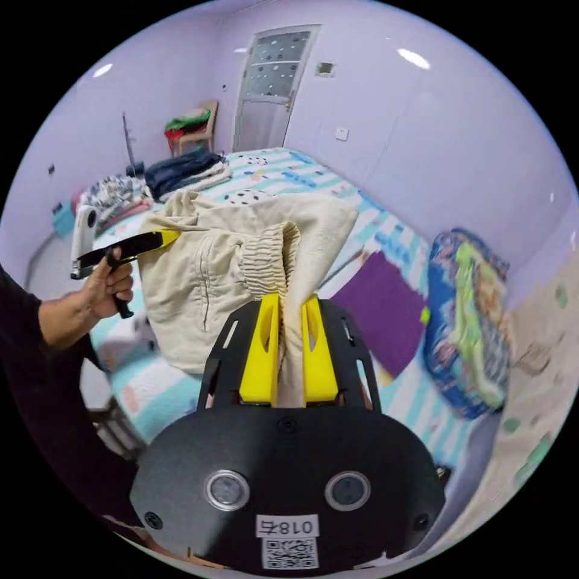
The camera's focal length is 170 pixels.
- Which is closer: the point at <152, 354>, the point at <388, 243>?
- the point at <152, 354>
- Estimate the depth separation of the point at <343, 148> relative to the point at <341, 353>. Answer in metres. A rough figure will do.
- 0.80 m
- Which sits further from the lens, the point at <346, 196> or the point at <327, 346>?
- the point at <346, 196>
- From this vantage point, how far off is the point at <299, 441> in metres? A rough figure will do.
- 0.04 m
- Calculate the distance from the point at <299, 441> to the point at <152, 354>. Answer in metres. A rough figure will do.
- 0.40 m
